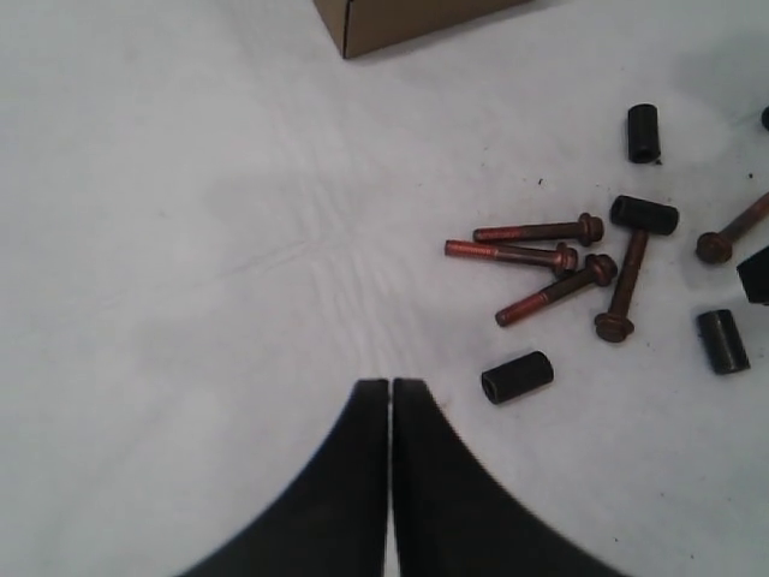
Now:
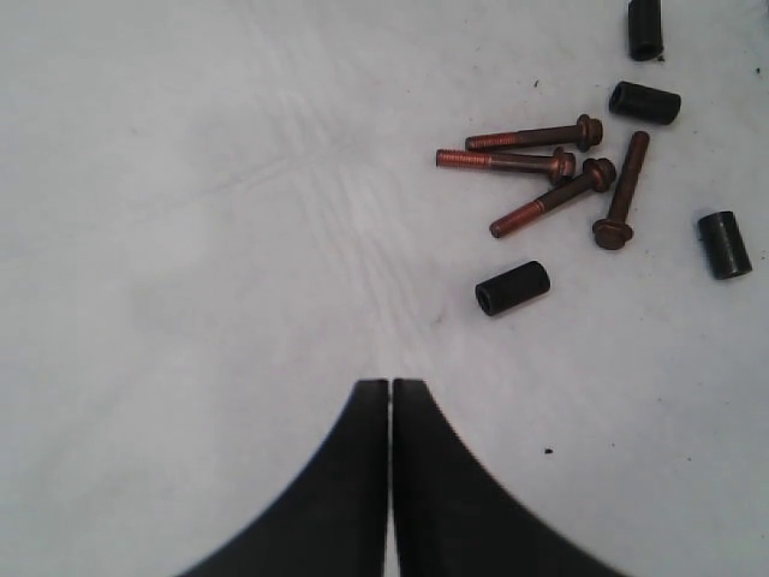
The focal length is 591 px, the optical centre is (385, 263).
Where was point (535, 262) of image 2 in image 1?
[539, 352]
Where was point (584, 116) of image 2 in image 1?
[585, 214]
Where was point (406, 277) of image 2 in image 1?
[414, 361]
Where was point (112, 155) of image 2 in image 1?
[140, 236]
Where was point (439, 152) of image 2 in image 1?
[447, 242]
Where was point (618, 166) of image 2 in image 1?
[618, 262]
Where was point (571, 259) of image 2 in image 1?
[574, 349]
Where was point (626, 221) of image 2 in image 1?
[627, 316]
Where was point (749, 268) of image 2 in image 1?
[747, 365]
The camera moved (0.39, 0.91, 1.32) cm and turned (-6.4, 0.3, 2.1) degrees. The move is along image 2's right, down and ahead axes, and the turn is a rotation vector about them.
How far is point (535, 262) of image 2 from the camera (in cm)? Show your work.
Match in image 1: (539, 352)
Lens distortion: small
With the camera's turn undone = (539, 352) rotated by (6.4, -0.3, -2.1) degrees = (536, 280)
Disparity in y = 280 − 262 = 18 px
Pixels from centre = 280 − 263 = 17 px
Depth = (focal length × move down − pixels from centre × move ahead) ÷ disparity = (591 × 0.91 − 17 × 1.32) ÷ 18 = (537.81 − 22.44) ÷ 18 = 515.37 ÷ 18 = 28.6 cm
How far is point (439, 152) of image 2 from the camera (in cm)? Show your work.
Match in image 1: (447, 242)
Lens distortion: small
With the camera's turn undone = (447, 242) rotated by (6.4, -0.3, -2.1) degrees = (442, 173)
Disparity in y = 173 − 152 = 21 px
Pixels from centre = 173 − 263 = -90 px
Depth = (focal length × move down − pixels from centre × move ahead) ÷ disparity = (591 × 0.91 − (-90) × 1.32) ÷ 21 = (537.81 − (-118.8)) ÷ 21 = 656.61 ÷ 21 = 31.3 cm
